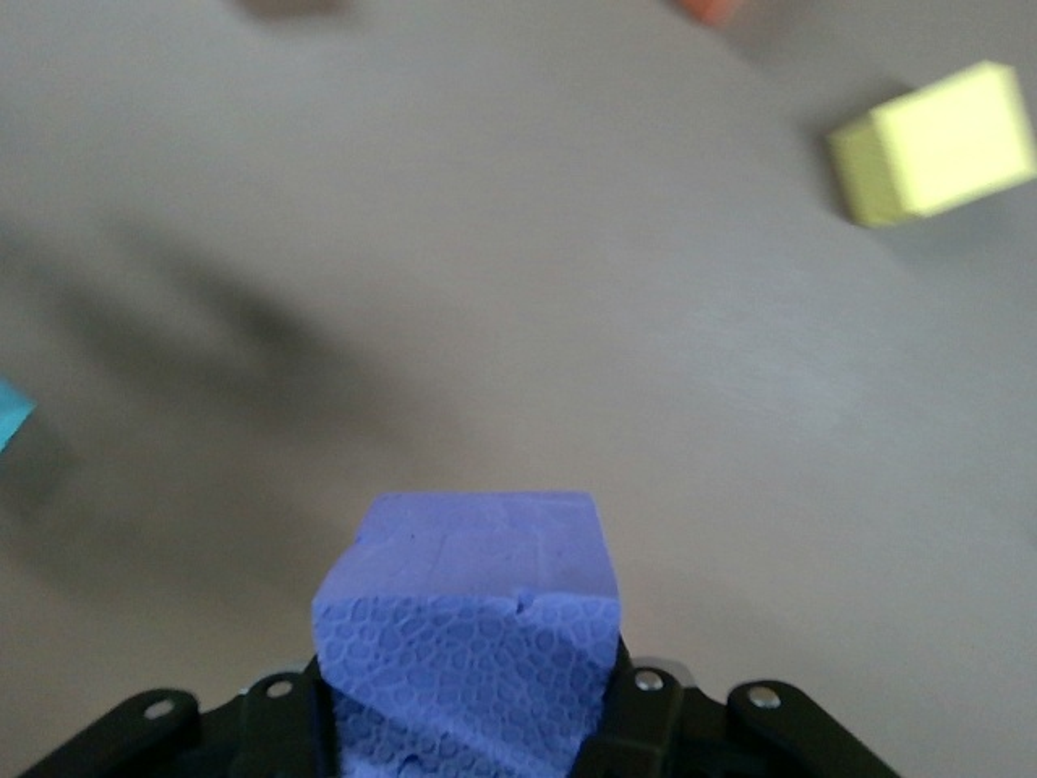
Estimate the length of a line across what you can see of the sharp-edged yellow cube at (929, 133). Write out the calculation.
Real size ≈ 6.3 cm
Edge pixels: (915, 93), (955, 204)
Apparent size = √((955 - 915)² + (204 - 93)²) = 118 px
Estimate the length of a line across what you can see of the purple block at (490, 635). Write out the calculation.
Real size ≈ 5.6 cm
Edge pixels: (315, 635), (618, 635)
Apparent size = 618 - 315 = 303 px
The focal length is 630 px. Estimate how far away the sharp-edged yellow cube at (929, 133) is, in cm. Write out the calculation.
Depth = focal length · real size / apparent size = 630 · 6.3 / 118 = 33.6 cm
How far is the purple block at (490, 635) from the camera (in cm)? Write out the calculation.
Depth = focal length · real size / apparent size = 630 · 5.6 / 303 = 11.6 cm
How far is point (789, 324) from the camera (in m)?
0.401
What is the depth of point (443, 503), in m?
0.169
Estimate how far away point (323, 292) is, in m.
0.409
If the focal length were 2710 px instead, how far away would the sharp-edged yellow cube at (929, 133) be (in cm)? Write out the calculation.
Depth = focal length · real size / apparent size = 2710 · 6.3 / 118 = 144.7 cm
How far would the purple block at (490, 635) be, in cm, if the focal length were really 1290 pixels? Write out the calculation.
Depth = focal length · real size / apparent size = 1290 · 5.6 / 303 = 23.8 cm
